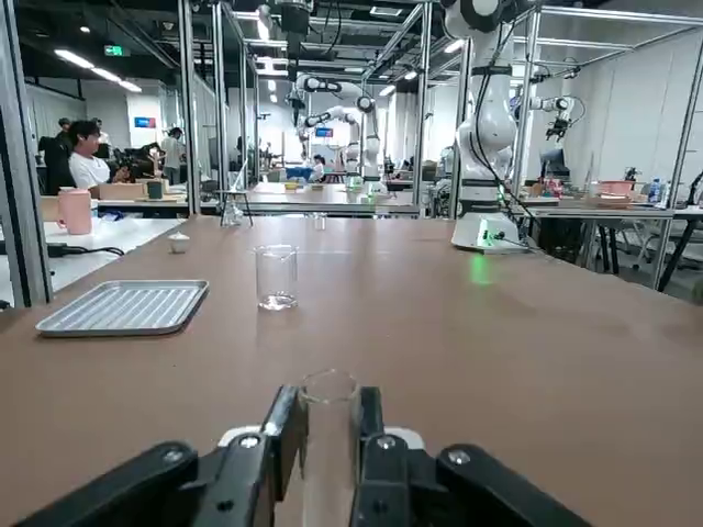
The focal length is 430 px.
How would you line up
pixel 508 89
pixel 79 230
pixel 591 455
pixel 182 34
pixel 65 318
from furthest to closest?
pixel 182 34 > pixel 79 230 > pixel 508 89 > pixel 65 318 > pixel 591 455

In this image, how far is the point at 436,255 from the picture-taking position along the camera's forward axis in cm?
118.6

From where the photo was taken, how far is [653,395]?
0.473m

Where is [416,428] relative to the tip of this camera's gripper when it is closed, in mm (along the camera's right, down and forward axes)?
(69, 101, 249)

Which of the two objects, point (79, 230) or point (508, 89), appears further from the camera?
point (79, 230)

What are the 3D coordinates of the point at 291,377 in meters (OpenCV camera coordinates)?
(-0.072, 0.125, 0.496)

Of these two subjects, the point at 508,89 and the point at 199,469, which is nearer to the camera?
the point at 199,469

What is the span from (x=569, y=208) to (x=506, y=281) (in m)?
2.208

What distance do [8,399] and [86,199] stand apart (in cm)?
119.7

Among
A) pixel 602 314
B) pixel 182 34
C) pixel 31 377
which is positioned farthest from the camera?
pixel 182 34

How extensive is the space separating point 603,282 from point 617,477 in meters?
0.700

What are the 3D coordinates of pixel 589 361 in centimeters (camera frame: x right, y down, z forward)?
(30.8, 12.0, 55.2)

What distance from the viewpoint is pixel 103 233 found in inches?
56.61

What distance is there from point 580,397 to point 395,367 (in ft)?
0.683

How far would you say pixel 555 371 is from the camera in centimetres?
52.6

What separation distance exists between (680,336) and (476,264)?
19.62 inches

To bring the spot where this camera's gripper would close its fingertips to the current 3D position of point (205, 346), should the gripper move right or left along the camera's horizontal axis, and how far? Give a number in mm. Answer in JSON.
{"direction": "left", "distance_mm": 190}

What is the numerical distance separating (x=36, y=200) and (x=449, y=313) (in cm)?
68.6

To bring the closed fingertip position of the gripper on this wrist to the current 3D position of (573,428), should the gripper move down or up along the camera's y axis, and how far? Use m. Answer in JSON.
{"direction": "down", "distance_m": 0.104}

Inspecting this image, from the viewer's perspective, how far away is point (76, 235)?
142.4cm

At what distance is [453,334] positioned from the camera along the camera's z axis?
63.6 cm

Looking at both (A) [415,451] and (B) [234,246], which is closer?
(A) [415,451]

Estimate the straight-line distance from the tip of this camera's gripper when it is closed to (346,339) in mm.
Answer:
450

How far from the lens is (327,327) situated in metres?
0.648

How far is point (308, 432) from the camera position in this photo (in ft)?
0.443

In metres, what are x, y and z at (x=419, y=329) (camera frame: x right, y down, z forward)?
(0.099, 0.092, 0.647)

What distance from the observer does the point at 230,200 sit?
165.7 centimetres
